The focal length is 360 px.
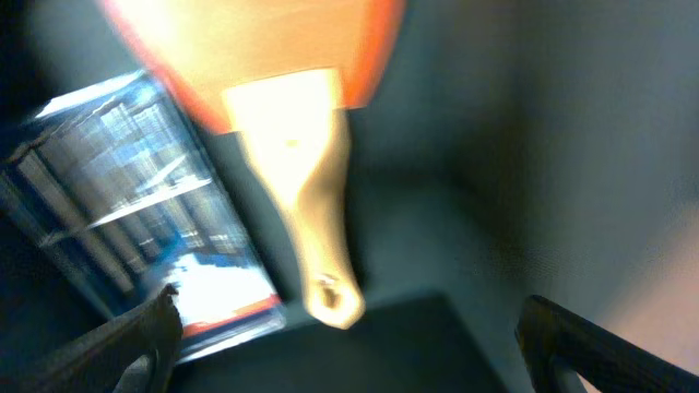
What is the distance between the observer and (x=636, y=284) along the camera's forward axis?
25.4 centimetres

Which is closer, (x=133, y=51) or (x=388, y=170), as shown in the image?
(x=133, y=51)

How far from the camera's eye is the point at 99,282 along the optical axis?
16.9 centimetres

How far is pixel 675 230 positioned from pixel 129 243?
13.04 inches

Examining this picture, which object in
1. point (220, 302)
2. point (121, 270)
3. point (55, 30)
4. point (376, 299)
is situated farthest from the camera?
point (376, 299)

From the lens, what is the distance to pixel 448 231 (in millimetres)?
201

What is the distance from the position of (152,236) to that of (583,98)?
225 mm

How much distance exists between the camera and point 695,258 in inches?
9.96

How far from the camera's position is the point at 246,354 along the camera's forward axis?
0.200 m

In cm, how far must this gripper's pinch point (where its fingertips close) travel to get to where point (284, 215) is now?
9.0

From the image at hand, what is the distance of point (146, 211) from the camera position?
16.0 cm

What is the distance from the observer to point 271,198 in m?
0.170

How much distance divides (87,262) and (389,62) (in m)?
0.165

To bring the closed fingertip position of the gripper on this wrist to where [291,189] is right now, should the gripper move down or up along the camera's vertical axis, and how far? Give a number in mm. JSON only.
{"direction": "up", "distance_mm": 37}

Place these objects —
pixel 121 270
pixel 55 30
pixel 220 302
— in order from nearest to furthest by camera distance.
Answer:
pixel 55 30, pixel 121 270, pixel 220 302

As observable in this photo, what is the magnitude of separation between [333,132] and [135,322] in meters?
0.108

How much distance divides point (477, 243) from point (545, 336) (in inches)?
5.12

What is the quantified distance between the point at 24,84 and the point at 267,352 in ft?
0.542

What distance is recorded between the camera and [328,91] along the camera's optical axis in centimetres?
15.0

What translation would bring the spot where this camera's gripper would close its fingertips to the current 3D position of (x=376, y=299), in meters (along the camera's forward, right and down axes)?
(0.116, 0.018, 0.027)

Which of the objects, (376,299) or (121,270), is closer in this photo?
(121,270)

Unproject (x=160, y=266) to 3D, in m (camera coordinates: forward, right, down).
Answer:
(0.173, -0.092, 0.035)

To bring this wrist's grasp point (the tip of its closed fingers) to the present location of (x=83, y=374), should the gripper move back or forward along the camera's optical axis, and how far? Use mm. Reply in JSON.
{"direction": "back", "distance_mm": 33}

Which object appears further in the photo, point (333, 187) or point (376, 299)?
point (376, 299)

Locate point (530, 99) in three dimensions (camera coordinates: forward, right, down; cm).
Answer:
(17.5, 9.2, -4.7)

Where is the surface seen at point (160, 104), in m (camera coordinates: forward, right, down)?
(0.143, -0.075, -0.037)

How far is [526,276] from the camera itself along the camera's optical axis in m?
0.229
